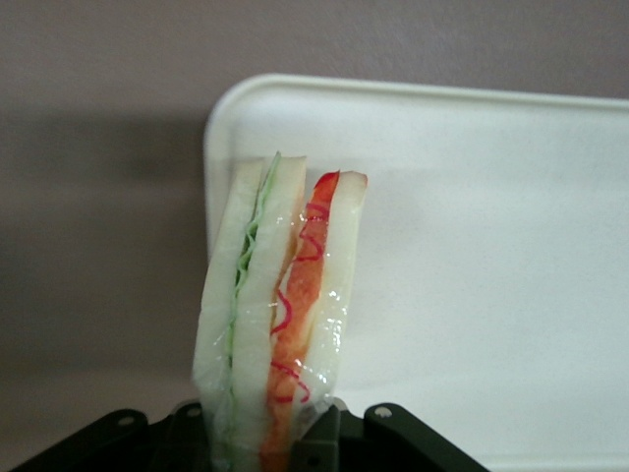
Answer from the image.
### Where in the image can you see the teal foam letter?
No teal foam letter in view, so I can't say.

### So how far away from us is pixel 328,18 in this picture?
Around 182mm.

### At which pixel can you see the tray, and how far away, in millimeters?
490,246, 226mm

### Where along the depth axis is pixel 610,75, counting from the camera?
Around 201mm.

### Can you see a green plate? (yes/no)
No.

